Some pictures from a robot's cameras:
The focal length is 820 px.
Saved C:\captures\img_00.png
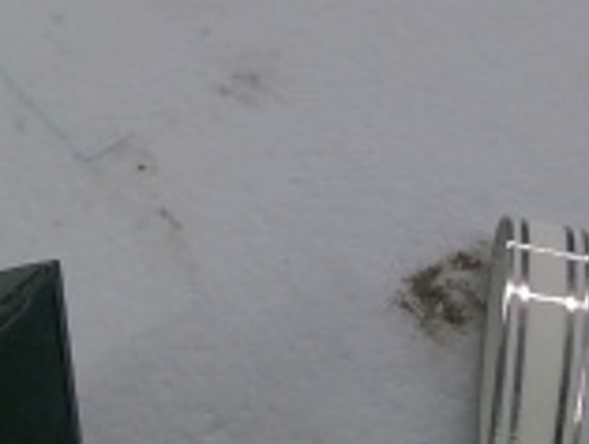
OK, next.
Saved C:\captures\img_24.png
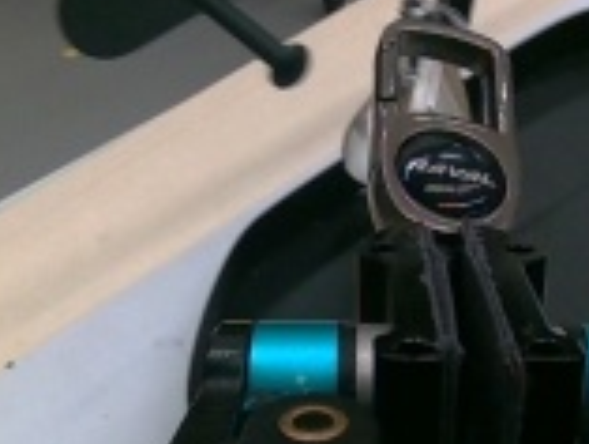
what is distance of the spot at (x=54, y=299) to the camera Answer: 36.4 cm.
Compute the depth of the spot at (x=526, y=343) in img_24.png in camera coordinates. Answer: Its depth is about 7.8 cm.
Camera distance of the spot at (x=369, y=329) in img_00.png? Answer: 16.9 cm.
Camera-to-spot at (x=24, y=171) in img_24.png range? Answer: The camera is 120.5 cm from the spot at (x=24, y=171) in img_24.png.
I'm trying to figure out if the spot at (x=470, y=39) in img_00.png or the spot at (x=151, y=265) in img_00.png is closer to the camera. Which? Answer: That would be the spot at (x=151, y=265) in img_00.png.
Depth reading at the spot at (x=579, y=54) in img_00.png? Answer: Depth: 20.7 cm.
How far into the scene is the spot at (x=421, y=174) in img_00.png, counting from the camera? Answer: Its depth is about 18.9 cm.
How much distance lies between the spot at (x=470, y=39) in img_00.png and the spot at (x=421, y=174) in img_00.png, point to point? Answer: Looks like 4.5 cm.
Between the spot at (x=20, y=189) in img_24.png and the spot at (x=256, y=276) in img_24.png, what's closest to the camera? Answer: The spot at (x=256, y=276) in img_24.png, it seems.
